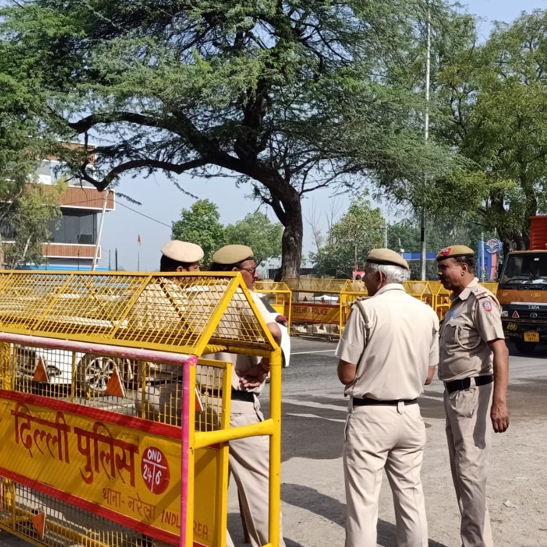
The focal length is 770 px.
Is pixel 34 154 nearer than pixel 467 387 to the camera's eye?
No

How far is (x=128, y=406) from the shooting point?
380 centimetres

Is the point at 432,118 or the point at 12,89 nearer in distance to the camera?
the point at 12,89

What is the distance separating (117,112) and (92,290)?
52.9 feet

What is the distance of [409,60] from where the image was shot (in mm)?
23258

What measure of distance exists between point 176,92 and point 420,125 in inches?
356

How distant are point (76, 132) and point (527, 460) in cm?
1653

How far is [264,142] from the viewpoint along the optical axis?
70.7ft

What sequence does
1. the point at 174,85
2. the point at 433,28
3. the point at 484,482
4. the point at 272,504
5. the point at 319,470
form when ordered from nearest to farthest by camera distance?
the point at 272,504 → the point at 484,482 → the point at 319,470 → the point at 174,85 → the point at 433,28

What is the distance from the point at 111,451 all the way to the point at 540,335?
547 inches

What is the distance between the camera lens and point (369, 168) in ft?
73.6

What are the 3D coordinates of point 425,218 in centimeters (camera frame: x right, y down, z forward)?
(537, -194, 2734)

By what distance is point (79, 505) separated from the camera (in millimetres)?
3907

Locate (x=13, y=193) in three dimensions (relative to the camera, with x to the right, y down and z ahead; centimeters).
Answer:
(-1325, -404, 4040)

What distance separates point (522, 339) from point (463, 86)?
15616 mm

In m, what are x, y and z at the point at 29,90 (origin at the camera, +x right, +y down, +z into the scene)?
(-5.74, -4.29, 18.80)

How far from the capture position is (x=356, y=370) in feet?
12.3

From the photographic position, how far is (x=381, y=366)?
3685 millimetres

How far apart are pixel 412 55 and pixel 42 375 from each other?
20.2 meters

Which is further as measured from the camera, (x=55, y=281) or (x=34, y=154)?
(x=34, y=154)

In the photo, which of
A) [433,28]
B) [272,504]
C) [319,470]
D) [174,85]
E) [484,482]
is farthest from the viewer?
[433,28]

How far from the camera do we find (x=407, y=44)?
834 inches

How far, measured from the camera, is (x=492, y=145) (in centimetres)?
2802
